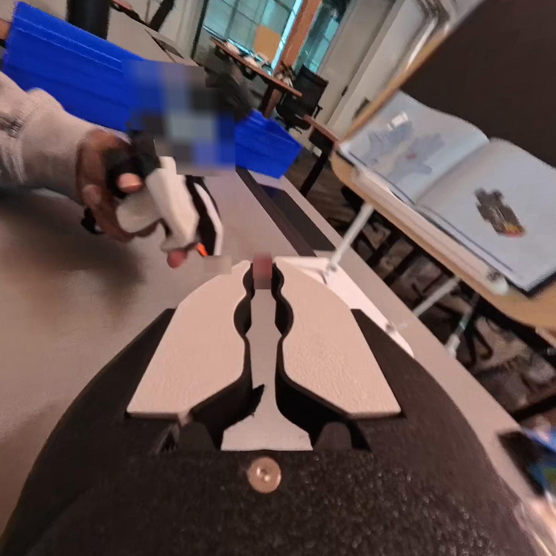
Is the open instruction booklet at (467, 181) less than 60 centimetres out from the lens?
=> yep
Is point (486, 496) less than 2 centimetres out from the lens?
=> nope
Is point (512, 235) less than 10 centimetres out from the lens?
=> nope
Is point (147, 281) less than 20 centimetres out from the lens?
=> nope
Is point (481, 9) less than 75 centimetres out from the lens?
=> yep
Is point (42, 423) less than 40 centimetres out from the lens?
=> yep
